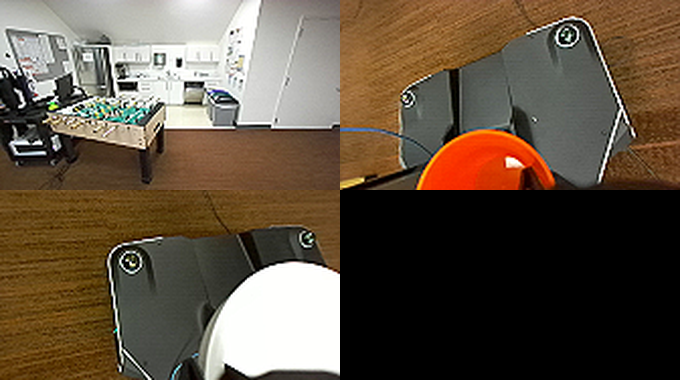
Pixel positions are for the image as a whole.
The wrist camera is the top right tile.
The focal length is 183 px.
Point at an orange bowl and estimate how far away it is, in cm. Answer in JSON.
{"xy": [476, 156], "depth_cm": 15.2}
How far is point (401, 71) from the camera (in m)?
0.933
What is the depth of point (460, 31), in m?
0.780
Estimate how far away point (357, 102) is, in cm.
104.8
